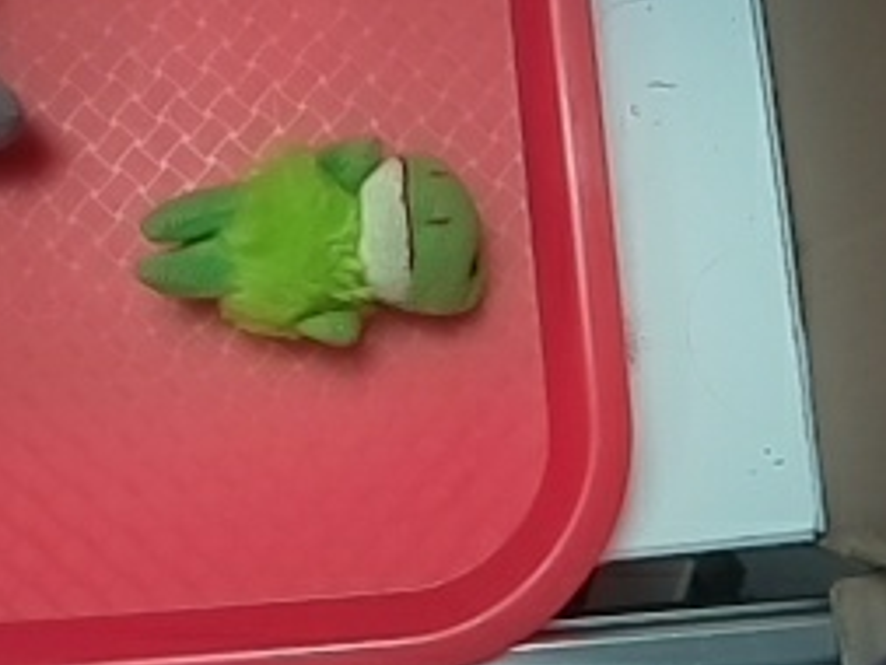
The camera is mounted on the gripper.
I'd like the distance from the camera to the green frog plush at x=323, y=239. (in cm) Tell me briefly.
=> Close to 25.8 cm.
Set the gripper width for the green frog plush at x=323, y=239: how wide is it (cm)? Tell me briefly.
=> Somewhere near 4.5 cm.
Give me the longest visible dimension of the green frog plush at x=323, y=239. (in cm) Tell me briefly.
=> I'd guess 7.6 cm.
